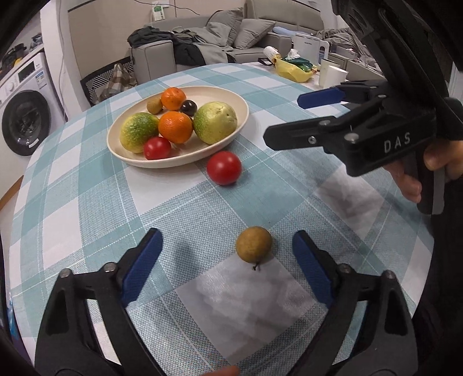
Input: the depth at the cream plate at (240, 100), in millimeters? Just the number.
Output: 238
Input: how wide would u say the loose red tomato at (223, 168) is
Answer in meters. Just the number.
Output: 0.031
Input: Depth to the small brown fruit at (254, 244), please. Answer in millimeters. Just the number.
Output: 111
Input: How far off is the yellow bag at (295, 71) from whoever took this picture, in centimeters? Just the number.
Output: 58.1
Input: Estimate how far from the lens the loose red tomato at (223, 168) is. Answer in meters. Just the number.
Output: 0.154
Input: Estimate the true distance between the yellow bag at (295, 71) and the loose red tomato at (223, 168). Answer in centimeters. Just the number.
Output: 67.1
